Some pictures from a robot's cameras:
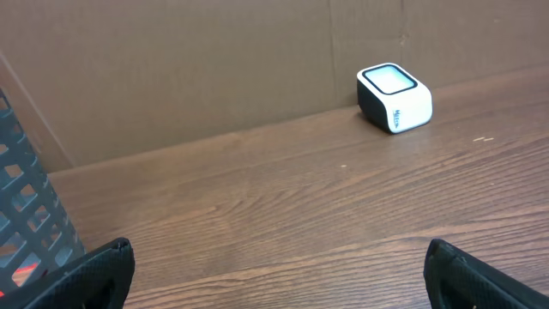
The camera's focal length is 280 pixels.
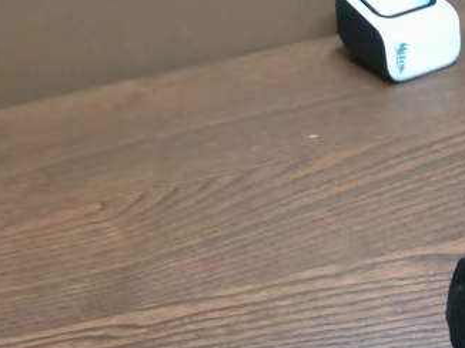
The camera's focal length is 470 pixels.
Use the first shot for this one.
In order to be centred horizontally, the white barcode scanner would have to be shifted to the left.
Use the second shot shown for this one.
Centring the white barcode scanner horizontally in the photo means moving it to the left.
